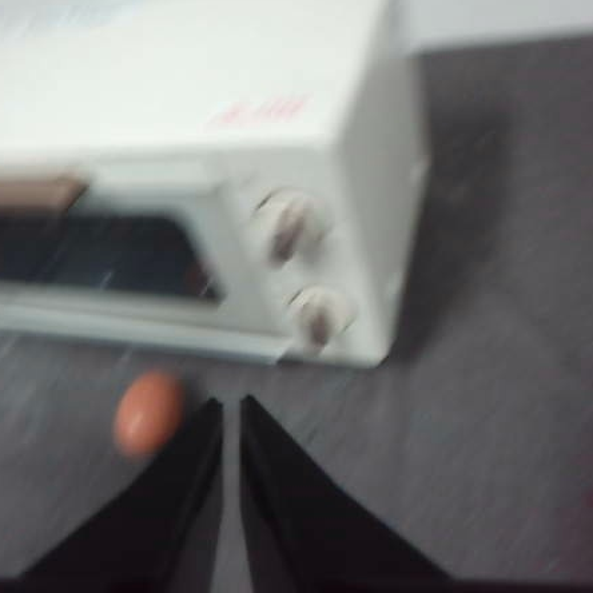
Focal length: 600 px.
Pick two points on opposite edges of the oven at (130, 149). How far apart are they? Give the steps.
Real size ~ 24.9 cm
Edge pixels: (112, 14), (157, 345)
Size in the image = sqrt((157 - 112)**2 + (345 - 14)**2) = 334 px
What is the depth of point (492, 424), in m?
0.36
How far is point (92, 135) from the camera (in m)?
0.33
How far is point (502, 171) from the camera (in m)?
0.51
